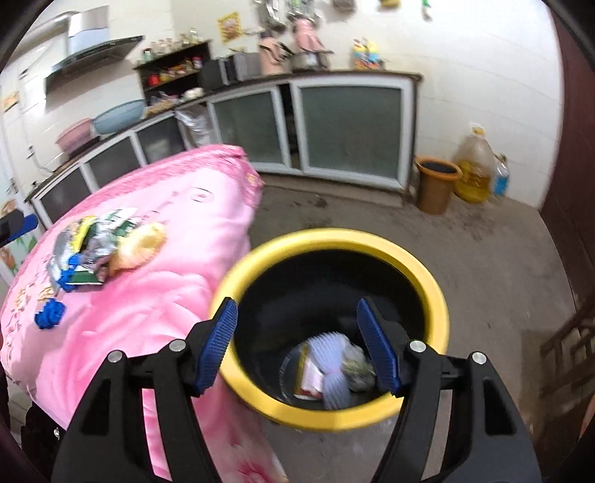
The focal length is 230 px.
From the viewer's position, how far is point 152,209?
0.39m

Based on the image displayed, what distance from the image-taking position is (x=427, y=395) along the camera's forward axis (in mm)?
48

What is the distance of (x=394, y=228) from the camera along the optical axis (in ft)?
3.51

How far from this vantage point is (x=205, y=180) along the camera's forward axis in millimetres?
460

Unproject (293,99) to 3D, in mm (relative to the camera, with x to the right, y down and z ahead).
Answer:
(-19, -755, 1045)

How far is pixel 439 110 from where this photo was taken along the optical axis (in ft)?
3.67

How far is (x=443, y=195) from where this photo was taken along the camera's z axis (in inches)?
39.96

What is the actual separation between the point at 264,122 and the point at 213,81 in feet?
2.26

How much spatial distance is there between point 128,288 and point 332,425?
0.27 meters

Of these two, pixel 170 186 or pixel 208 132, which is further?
pixel 208 132

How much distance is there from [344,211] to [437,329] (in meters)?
1.07

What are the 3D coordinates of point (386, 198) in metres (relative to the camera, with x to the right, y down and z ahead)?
(0.497, -0.240, 1.191)

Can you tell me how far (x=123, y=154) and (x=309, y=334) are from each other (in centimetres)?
176.1

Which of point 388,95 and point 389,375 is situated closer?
point 389,375

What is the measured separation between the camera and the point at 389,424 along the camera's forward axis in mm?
441

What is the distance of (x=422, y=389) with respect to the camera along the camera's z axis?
51 mm

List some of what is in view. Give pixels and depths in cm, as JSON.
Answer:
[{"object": "yellow-rimmed bin", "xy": [334, 242], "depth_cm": 33.3}]
